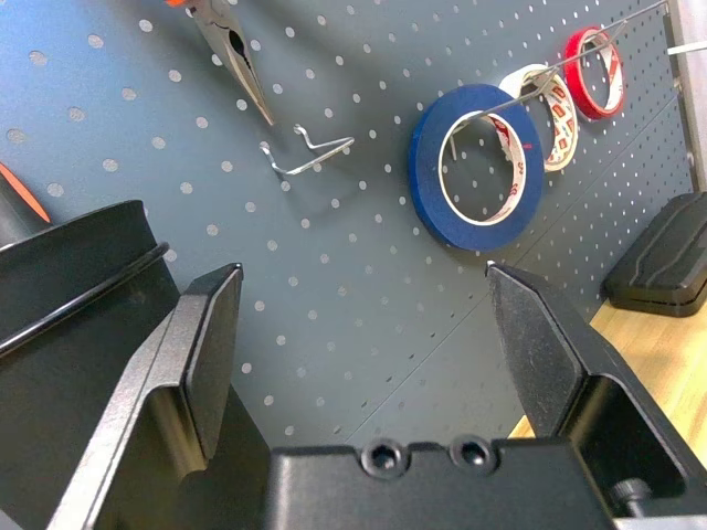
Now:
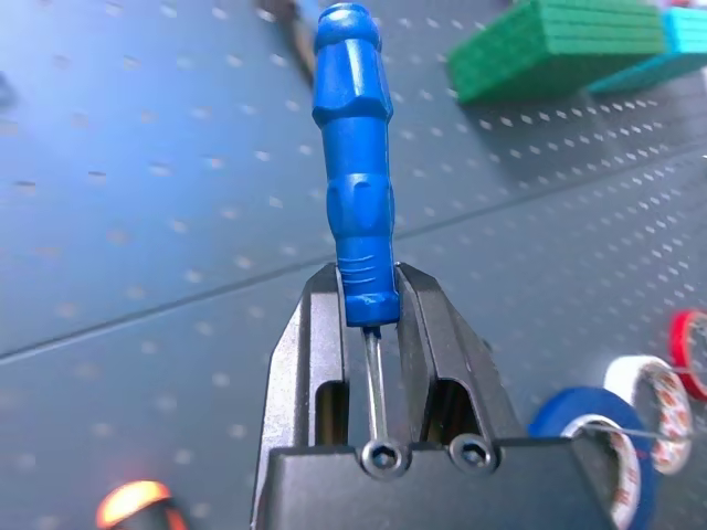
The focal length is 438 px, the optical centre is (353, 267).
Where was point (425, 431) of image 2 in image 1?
on the gripper
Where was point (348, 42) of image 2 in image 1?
out of view
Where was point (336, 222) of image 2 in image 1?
out of view
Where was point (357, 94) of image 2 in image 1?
out of view
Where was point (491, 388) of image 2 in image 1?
on the gripper
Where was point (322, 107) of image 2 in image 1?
out of view
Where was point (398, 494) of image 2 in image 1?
on the gripper
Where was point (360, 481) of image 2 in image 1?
on the gripper
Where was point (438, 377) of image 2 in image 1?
on the gripper
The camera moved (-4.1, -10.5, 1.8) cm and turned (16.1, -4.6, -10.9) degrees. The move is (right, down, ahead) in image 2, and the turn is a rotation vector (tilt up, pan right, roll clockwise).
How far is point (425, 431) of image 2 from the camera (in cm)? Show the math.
Same point in image 1: it moves with the camera, so can't triangulate
Depth ≈ 9.1 cm
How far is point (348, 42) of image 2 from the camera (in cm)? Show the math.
Same point in image 1: out of view, so can't triangulate
Depth ≈ 11.4 cm
